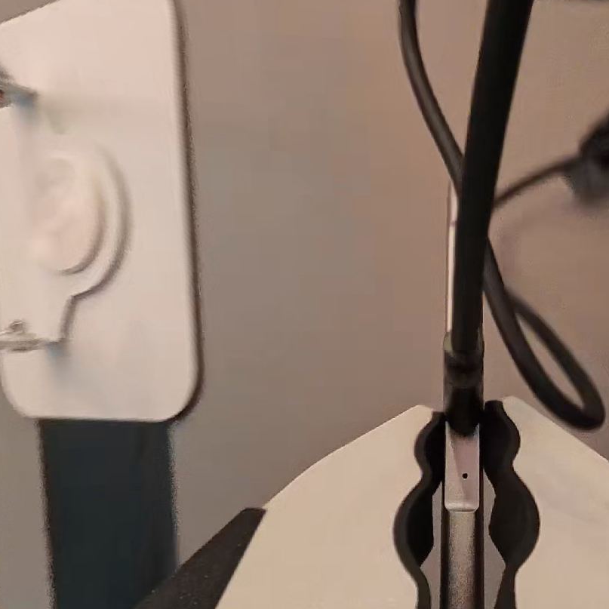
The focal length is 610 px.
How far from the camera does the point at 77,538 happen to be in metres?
0.40

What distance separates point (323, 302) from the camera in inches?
11.84

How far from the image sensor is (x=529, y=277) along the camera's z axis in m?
0.24

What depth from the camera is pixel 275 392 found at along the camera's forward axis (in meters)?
0.32

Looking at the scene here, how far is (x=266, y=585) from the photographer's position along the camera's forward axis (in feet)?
0.26

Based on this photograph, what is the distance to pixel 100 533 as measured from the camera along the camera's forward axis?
39.0 cm

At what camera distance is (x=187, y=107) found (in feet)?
1.19

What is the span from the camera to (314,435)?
0.30m

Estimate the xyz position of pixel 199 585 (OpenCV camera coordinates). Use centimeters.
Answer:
(-1.4, 3.8, 8.1)

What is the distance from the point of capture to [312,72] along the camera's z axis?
0.31 m
